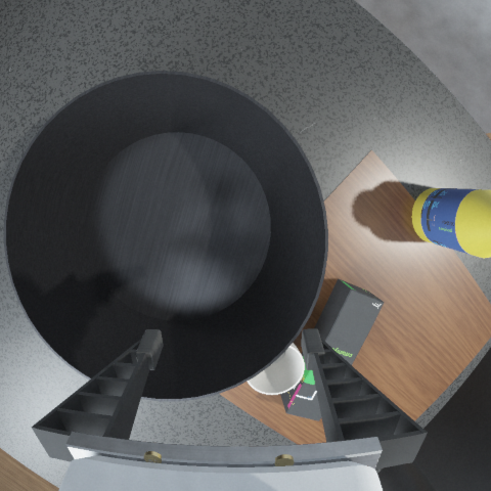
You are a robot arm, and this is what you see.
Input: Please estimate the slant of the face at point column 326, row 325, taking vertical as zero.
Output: 1°
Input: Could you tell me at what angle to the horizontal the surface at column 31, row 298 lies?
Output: 86°
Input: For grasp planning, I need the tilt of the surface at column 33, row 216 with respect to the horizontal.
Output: 81°
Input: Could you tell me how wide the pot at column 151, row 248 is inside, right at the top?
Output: 18.6 cm
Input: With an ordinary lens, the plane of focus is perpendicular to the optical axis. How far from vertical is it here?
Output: 80°
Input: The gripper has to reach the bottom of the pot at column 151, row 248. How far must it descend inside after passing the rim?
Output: 8.7 cm
